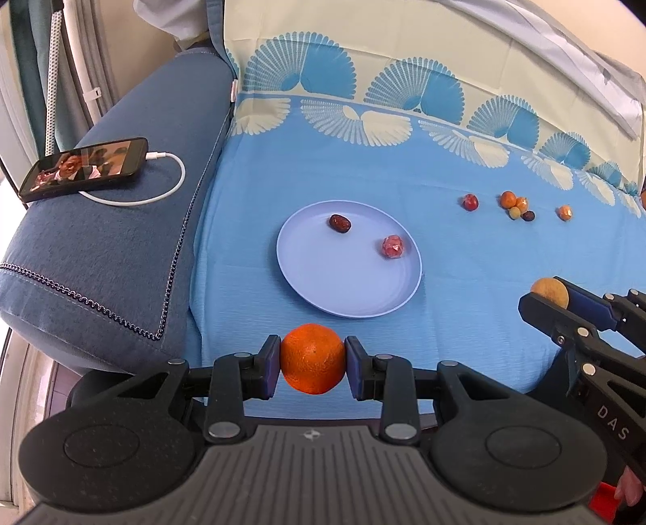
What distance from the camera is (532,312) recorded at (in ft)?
0.445

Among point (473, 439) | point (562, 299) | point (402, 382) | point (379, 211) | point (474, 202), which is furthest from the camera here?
point (474, 202)

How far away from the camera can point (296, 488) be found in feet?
0.142

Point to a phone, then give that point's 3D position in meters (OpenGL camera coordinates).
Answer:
[84, 168], at (-0.245, 0.107, -0.236)

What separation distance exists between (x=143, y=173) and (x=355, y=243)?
296 mm

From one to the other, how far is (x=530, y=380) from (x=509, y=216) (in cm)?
33.9

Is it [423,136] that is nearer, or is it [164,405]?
[164,405]

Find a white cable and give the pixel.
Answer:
(182, 177)

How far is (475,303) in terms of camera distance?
15.35 inches

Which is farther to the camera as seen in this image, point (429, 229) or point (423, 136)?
point (423, 136)

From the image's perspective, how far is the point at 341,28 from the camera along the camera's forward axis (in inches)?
19.91

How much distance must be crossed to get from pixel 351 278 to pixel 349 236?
0.243 ft

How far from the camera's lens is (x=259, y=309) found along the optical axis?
35.4 cm

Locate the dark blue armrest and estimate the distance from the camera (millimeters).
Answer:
[112,250], 230 millimeters

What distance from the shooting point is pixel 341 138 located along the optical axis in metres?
0.594

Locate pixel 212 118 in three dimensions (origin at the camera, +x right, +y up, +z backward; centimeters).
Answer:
(-18.2, 26.9, -46.8)

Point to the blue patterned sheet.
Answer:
(443, 259)

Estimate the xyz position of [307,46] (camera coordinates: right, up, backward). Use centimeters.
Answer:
(-1.7, 49.4, -53.3)

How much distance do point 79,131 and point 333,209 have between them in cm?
76.5

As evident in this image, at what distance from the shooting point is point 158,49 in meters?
0.636

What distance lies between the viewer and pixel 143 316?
0.817 ft

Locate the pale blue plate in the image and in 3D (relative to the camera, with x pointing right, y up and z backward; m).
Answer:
[323,278], at (0.011, -0.012, -0.388)
